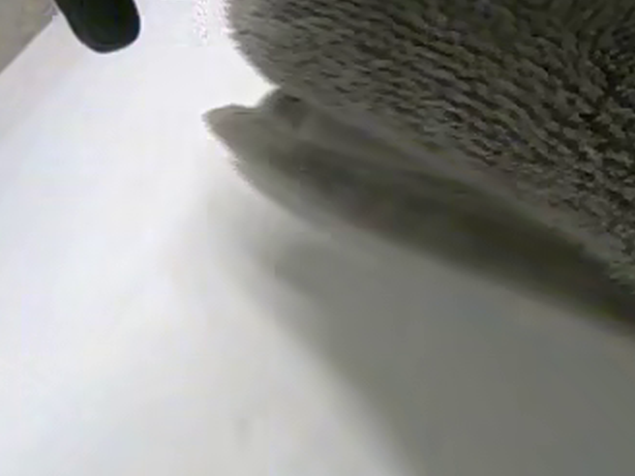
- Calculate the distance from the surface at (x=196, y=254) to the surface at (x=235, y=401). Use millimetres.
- 63 millimetres
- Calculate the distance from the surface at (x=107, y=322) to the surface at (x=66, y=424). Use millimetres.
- 36 millimetres
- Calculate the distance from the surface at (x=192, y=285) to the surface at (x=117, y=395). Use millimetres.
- 40 millimetres
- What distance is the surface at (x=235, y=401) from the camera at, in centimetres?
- 20.9 centimetres
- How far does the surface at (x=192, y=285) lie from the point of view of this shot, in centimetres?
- 24.7 centimetres
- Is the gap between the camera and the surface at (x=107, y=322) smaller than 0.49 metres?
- Yes
